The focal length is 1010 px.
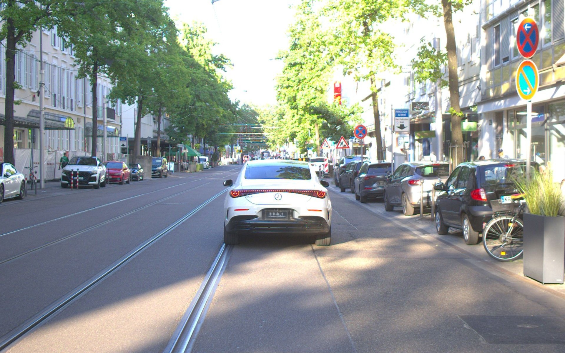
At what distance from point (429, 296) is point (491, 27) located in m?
29.2

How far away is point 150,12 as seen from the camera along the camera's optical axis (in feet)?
138

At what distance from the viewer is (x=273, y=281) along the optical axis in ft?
40.6

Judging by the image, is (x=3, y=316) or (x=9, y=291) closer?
(x=3, y=316)

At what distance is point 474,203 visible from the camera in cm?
1761

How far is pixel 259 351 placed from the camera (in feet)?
25.7

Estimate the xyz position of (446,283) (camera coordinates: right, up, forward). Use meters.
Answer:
(2.05, -1.36, 12.47)

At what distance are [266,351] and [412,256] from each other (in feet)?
28.0

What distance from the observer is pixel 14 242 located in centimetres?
1757

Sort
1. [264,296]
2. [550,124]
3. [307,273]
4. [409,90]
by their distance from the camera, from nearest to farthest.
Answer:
[264,296] → [307,273] → [550,124] → [409,90]

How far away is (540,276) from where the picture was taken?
493 inches

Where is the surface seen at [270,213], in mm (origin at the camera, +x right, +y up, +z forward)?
(-161, -641, 15915)

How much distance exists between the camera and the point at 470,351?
805 cm

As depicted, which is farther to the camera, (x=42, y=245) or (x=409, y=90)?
(x=409, y=90)

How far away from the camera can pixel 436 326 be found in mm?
9173

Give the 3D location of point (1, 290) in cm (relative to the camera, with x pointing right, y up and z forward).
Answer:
(-312, -131, 1125)

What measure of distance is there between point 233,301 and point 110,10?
31161mm

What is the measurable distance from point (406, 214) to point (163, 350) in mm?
21102

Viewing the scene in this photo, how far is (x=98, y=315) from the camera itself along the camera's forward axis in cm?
957

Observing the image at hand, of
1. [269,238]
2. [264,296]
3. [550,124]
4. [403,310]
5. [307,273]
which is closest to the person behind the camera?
[403,310]

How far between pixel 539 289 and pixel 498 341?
12.8 ft

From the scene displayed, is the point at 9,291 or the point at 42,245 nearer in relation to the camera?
the point at 9,291

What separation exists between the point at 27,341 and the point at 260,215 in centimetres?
791
